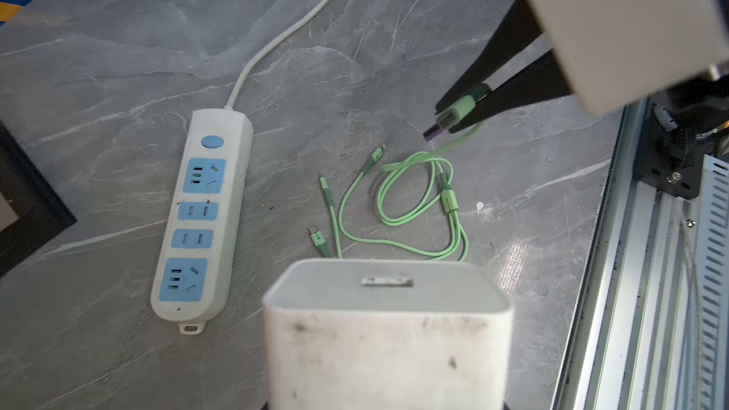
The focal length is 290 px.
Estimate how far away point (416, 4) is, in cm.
39.2
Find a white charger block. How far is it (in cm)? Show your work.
Position in the image: (386, 359)
Endpoints: (267, 375), (507, 375)
Span in pixels = 507 - 267 = 240 px
Actual span ≈ 5.0 cm
Distance = focal length · actual span / span in pixels = 290 · 5.0 / 240 = 6.0 cm
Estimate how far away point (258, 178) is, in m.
0.304
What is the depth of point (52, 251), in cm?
26.9
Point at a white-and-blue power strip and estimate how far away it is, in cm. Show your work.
Position in the image: (202, 216)
Endpoints: (181, 332), (229, 110)
Span in pixels = √((229 - 181)² + (332 - 110)²) = 227 px
Actual span ≈ 19.9 cm
Distance = focal length · actual span / span in pixels = 290 · 19.9 / 227 = 25.4 cm
